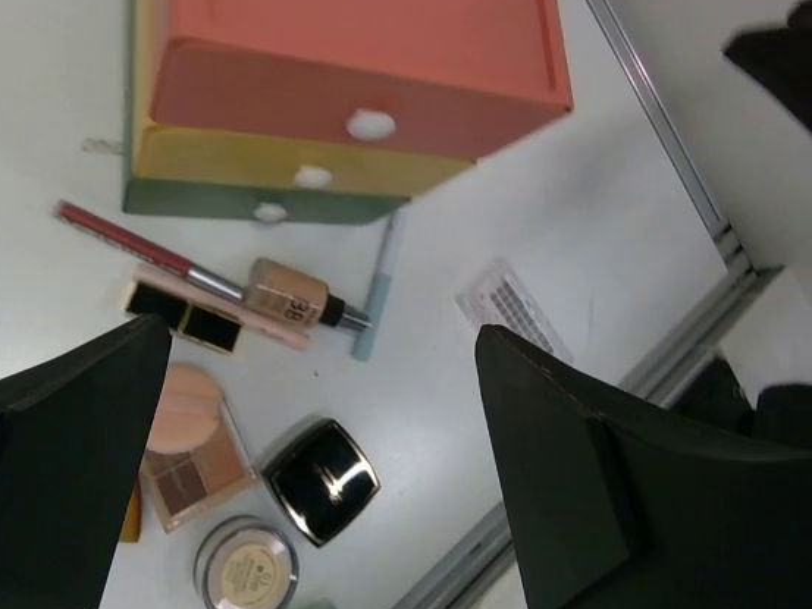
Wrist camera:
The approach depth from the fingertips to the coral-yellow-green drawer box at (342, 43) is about 12.8 centimeters.
